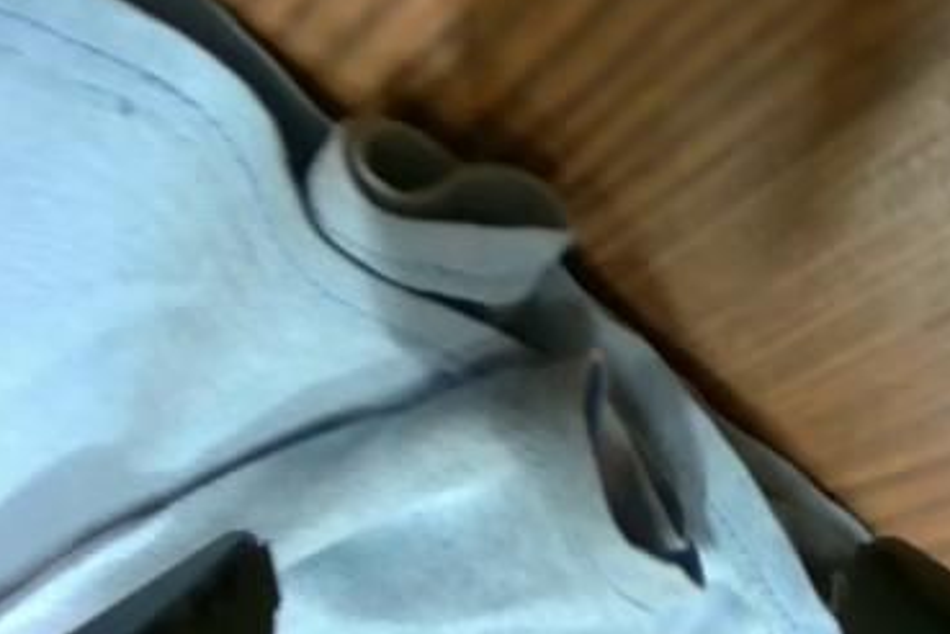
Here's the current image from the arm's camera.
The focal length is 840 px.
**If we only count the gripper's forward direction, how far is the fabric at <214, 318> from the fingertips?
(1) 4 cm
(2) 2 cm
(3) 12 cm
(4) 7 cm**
(1) 4 cm

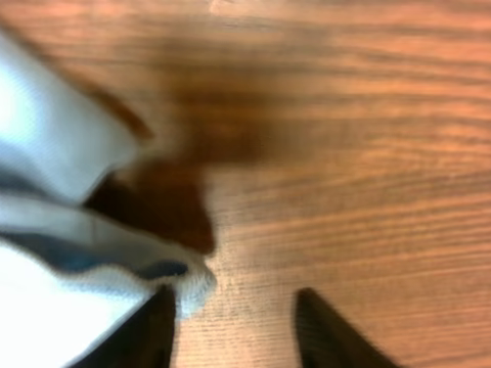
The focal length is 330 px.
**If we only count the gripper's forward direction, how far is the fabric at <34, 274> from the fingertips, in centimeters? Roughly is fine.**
1 cm.

